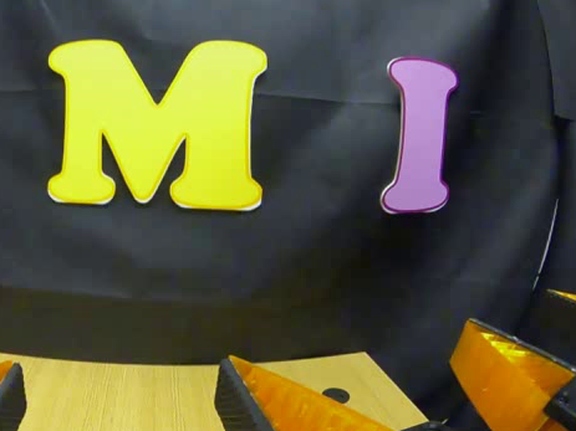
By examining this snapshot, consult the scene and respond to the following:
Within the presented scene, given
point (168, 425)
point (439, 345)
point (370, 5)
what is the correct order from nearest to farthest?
point (168, 425) → point (370, 5) → point (439, 345)

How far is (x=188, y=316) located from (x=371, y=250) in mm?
242

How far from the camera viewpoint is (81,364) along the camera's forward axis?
39.8 centimetres

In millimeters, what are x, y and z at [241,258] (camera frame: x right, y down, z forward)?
(-51, 56, 447)

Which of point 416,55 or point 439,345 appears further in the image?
point 439,345

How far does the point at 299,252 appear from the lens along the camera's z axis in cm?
47.2

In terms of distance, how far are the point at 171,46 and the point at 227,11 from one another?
81mm

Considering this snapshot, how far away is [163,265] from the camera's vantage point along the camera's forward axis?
0.413 m

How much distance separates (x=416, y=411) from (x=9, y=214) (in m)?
0.538

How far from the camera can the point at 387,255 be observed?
0.508 m

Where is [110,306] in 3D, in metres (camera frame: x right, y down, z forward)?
(-0.191, 0.118, 0.399)

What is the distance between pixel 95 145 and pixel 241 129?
0.516 ft

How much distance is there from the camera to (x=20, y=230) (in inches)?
13.73

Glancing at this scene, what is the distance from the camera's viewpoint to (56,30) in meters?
0.329

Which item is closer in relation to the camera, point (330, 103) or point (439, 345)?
point (330, 103)

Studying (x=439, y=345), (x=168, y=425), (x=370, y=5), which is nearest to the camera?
(x=168, y=425)

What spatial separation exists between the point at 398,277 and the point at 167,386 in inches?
12.91

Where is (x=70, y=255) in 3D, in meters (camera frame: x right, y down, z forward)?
(-0.228, 0.050, 0.373)

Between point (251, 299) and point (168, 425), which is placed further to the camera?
point (251, 299)

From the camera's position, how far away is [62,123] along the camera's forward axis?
35.1cm

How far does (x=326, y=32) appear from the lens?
420 mm

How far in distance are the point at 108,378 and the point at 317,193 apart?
1.119 ft

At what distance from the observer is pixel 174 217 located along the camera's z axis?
0.409 metres
